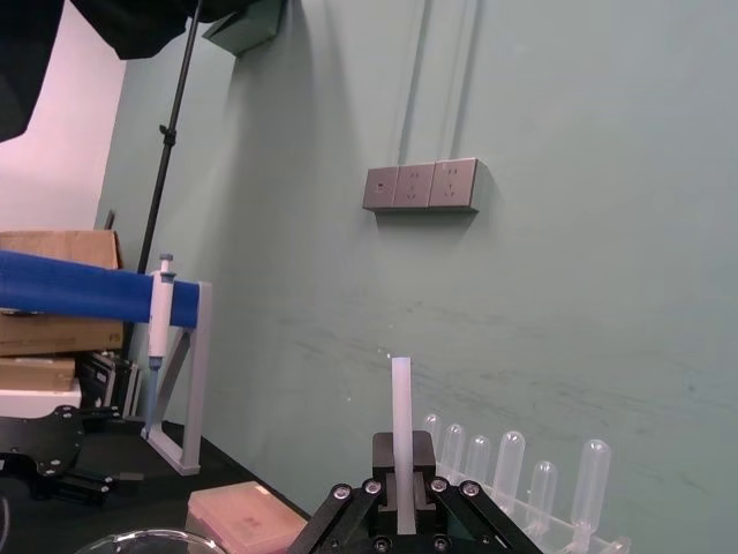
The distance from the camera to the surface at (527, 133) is seventy-six centimetres.
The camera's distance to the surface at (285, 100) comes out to one hundred twenty-seven centimetres.
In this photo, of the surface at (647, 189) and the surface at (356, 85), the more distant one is the surface at (356, 85).
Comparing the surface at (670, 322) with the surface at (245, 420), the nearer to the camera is the surface at (670, 322).
